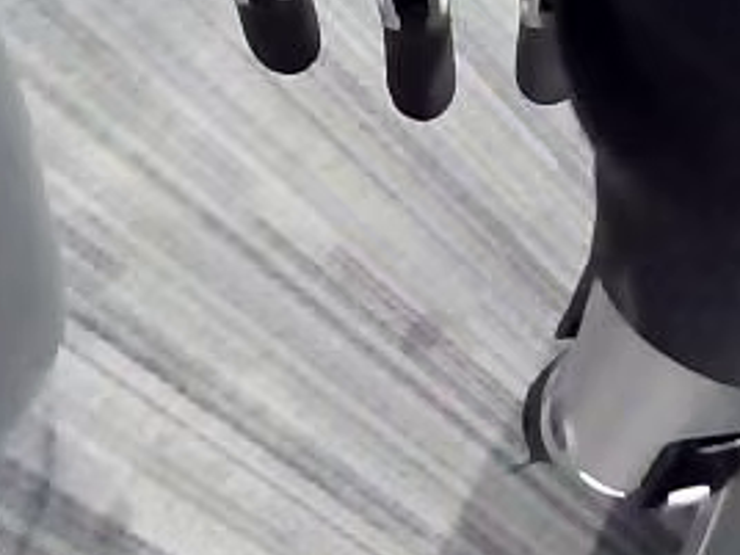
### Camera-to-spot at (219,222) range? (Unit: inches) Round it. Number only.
26

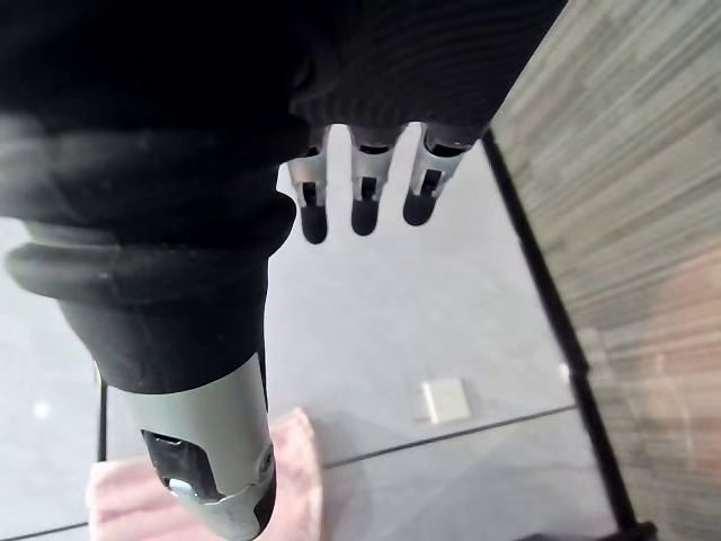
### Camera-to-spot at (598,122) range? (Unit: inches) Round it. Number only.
28

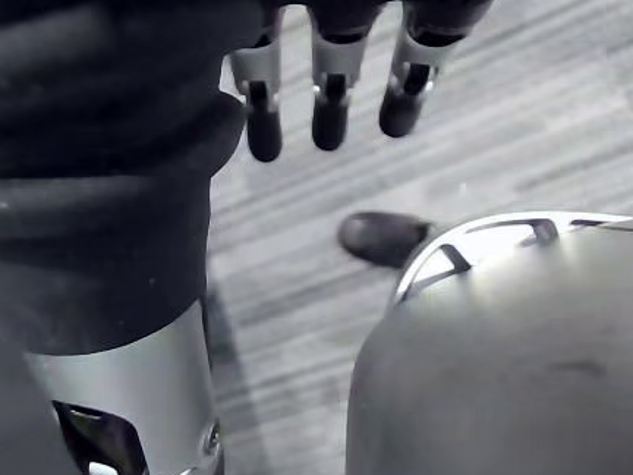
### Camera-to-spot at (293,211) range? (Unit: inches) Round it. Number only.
26

